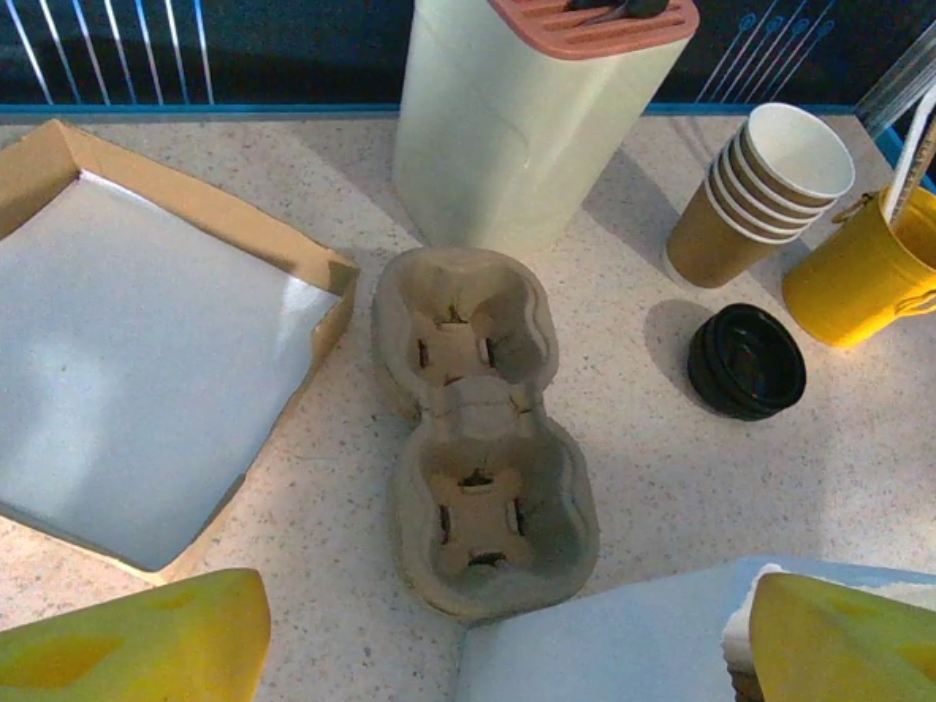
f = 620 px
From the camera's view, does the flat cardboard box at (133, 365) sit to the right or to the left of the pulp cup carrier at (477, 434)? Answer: left
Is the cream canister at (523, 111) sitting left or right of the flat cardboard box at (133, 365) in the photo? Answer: right
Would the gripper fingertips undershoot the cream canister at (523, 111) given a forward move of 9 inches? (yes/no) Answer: yes
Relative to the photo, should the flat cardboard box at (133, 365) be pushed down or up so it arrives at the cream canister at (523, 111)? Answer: up
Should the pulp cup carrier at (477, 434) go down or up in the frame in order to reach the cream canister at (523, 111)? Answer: up
